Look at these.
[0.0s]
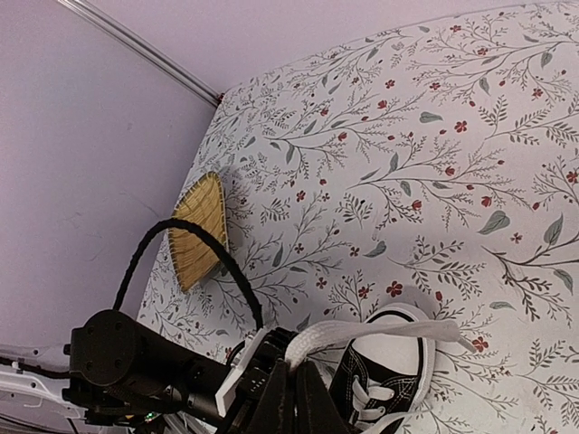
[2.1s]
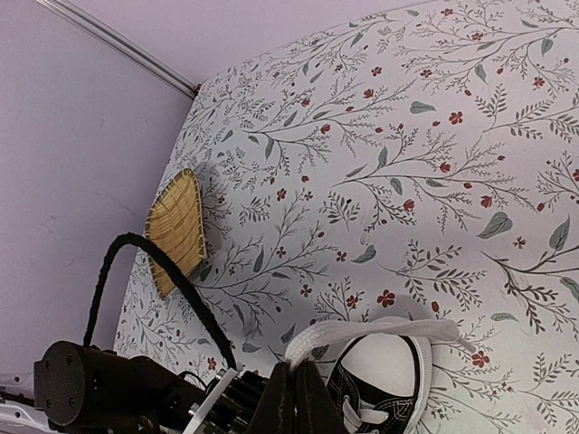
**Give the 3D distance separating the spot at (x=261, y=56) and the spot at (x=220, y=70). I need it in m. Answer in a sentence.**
The actual distance between the spot at (x=261, y=56) and the spot at (x=220, y=70) is close to 0.145 m.

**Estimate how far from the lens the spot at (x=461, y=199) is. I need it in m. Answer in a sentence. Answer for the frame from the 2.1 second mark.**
From the lens, the spot at (x=461, y=199) is about 0.256 m away.

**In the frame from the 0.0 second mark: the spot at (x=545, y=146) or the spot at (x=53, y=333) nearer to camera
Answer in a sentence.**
When the spot at (x=545, y=146) and the spot at (x=53, y=333) are compared by distance to the camera, the closer is the spot at (x=545, y=146).

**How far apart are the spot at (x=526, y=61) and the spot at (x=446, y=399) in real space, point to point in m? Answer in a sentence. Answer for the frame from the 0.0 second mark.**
The spot at (x=526, y=61) and the spot at (x=446, y=399) sit about 0.389 m from each other.

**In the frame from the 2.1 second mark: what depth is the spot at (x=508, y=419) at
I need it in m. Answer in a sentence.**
The z-distance from the camera to the spot at (x=508, y=419) is 0.163 m.

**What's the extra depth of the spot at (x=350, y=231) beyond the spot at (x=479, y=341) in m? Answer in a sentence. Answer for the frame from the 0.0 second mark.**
Depth-wise, the spot at (x=350, y=231) exceeds the spot at (x=479, y=341) by 0.139 m.

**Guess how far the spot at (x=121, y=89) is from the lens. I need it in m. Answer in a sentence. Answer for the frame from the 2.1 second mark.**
Looking through the camera, the spot at (x=121, y=89) is about 0.635 m away.

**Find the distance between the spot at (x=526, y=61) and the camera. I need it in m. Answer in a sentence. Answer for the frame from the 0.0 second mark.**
The spot at (x=526, y=61) appears at a camera distance of 0.272 m.

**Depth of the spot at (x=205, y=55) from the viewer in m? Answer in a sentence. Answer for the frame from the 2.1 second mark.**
The spot at (x=205, y=55) sits 0.633 m from the camera.

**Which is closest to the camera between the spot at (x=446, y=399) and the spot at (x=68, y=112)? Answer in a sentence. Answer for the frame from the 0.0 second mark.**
Of the spot at (x=446, y=399) and the spot at (x=68, y=112), the camera is closer to the spot at (x=446, y=399).

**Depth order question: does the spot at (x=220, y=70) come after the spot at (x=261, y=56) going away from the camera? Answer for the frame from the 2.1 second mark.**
yes

